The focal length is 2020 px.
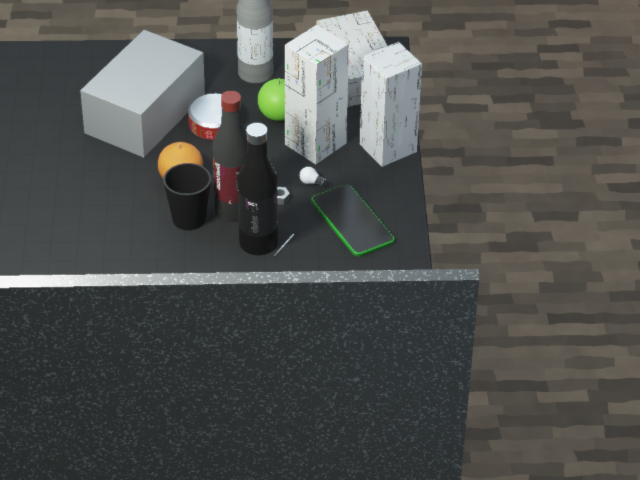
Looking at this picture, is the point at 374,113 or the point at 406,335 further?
the point at 374,113

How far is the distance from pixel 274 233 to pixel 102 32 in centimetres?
178.6

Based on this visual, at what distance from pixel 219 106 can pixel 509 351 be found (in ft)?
3.31

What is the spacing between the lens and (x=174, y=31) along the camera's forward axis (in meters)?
4.77

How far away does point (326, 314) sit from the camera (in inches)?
100.94

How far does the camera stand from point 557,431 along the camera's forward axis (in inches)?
153.16

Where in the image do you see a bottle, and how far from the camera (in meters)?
[228,157], 3.075 meters

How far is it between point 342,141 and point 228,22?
156.6 centimetres

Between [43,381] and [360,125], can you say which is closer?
[43,381]

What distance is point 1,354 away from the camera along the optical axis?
8.518ft

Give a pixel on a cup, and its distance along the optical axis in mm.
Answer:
(187, 194), 3088 mm

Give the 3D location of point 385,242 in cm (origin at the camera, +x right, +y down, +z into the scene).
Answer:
(10.2, 0.4, 312.8)

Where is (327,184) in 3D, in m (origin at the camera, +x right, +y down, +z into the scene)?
(0.012, -0.089, 3.235)

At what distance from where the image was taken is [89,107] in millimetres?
3269

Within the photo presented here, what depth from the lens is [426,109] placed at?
15.012 ft

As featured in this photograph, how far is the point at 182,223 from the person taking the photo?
314.4 cm

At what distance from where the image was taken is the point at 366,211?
10.428 feet

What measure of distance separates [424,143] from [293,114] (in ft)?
4.20
